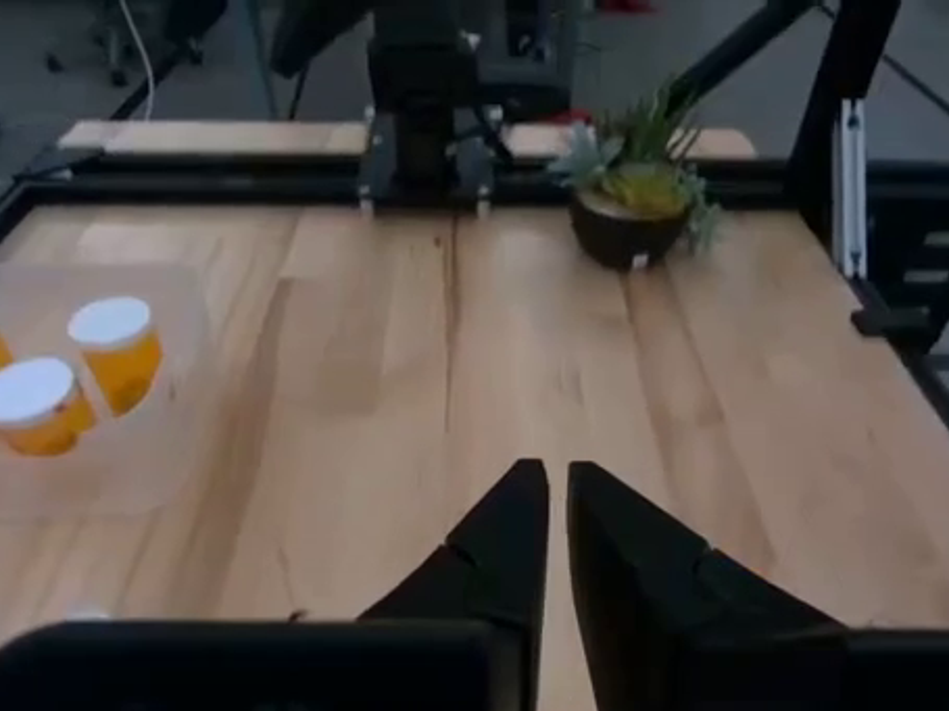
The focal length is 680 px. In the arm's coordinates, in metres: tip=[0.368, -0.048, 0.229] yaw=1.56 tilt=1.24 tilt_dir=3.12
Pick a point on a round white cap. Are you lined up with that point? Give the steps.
Round white cap: at (26, 393)
Going straight down, the gripper lands: below the picture
Gap right in the picture ≈ -0.251 m
Gap up in the picture ≈ 0.190 m
Picture right, in the arm's axes = (cos(yaw), sin(yaw)) = (cos(1.56), sin(1.56)) = (0.011, 1.000)
Picture up, in the arm's axes = (-sin(yaw), cos(yaw)) = (-1.000, 0.011)
Move = gap right × picture right + gap up × picture up = -0.251 × (0.011, 1.000) + 0.190 × (-1.000, 0.011) = (-0.193, -0.249) m
Target = tip + move = (0.368, -0.048) + (-0.193, -0.249) = (0.175, -0.297) m
Length of the move = √((-0.193)² + (-0.249)²) = 0.315 m
Lined up (within 0.02 m)? 0.315 ≥ 0.02, so no
